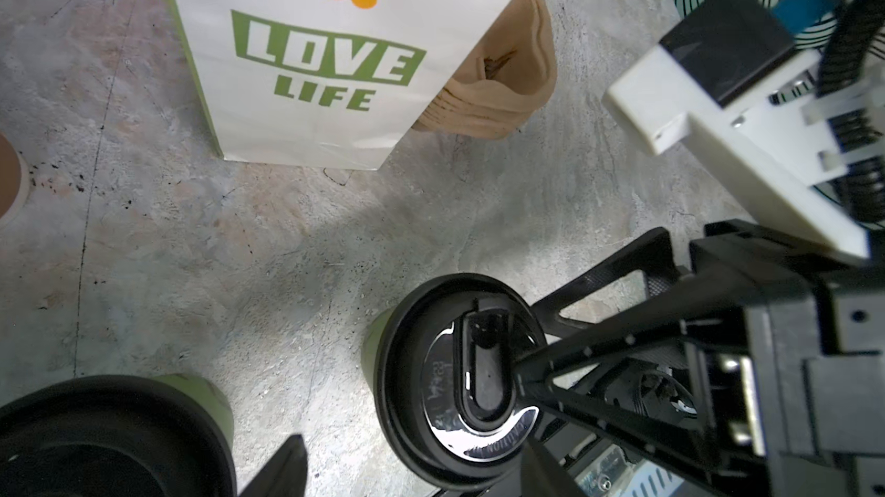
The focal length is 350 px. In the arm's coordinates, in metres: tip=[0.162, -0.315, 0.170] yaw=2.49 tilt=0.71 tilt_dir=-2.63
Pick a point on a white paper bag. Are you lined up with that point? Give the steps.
White paper bag: at (333, 25)
Where the gripper would land, going straight down: (332, 371)
Offset right in the picture ~ -0.022 m
Offset up in the picture ~ 0.133 m
Picture right, in the arm's axes = (cos(yaw), sin(yaw)) = (cos(2.49), sin(2.49)) = (-0.795, 0.606)
Picture up, in the arm's axes = (-sin(yaw), cos(yaw)) = (-0.606, -0.795)
Move = offset right * picture right + offset up * picture up = -0.022 * (-0.795, 0.606) + 0.133 * (-0.606, -0.795) = (-0.063, -0.119) m
Target = tip + move = (0.162, -0.315) + (-0.063, -0.119) = (0.099, -0.434) m
Distance to move = sqrt((-0.063)**2 + (-0.119)**2) = 0.135 m
Lined up (within 0.02 m)? 0.135 >= 0.02, so no
